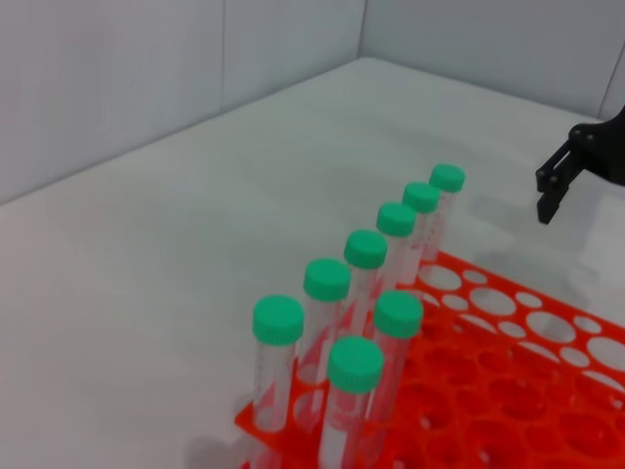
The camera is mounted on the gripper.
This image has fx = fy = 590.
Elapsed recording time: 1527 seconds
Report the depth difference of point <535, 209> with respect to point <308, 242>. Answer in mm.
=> 104 millimeters
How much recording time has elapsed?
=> The elapsed recording time is 1527 seconds.
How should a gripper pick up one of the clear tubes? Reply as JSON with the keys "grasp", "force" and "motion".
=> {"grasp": "close on the sides of the cap or upper body", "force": "gentle but firm", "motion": "lift straight up out of the rack"}
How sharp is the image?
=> Slightly soft and blurry
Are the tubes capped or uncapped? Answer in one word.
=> Capped
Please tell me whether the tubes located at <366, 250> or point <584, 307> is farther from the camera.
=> point <584, 307>
